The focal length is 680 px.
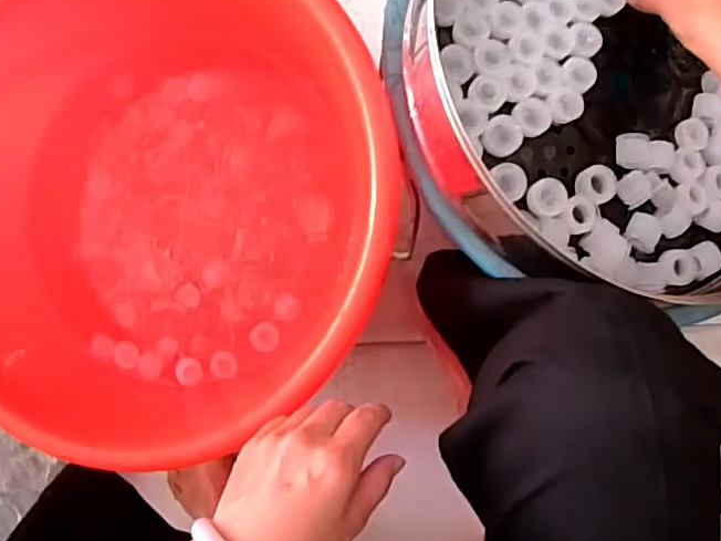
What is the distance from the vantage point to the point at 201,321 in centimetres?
63.5

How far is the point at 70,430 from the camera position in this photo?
449 millimetres

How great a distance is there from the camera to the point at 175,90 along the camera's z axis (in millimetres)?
562

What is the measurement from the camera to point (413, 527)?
71.4 centimetres

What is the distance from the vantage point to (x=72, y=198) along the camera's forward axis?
0.610 m

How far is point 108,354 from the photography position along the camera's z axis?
561 mm

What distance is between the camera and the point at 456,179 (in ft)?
1.290

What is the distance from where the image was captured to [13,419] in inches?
16.09
